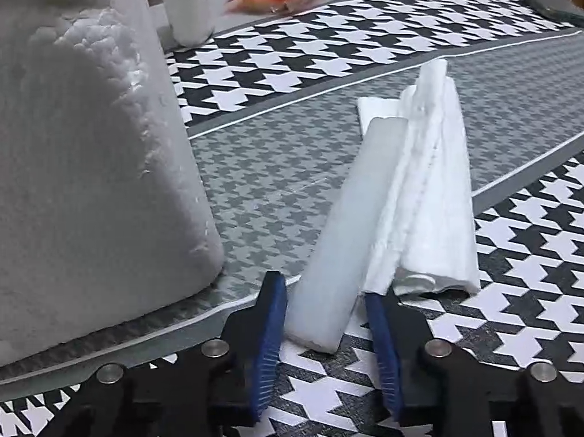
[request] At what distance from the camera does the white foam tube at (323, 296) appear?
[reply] It's roughly 11.9 cm from the lens.
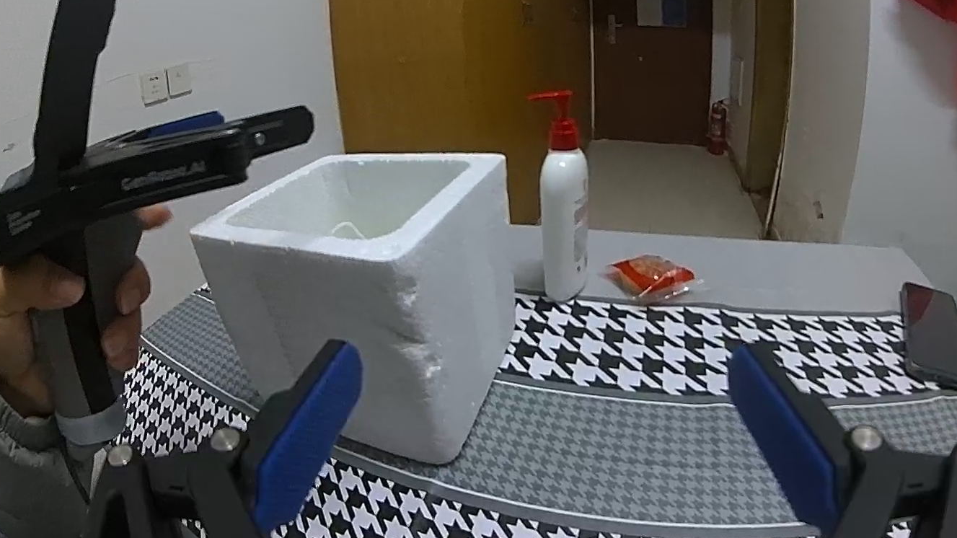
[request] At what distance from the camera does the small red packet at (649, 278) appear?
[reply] It's roughly 42.7 cm from the lens.
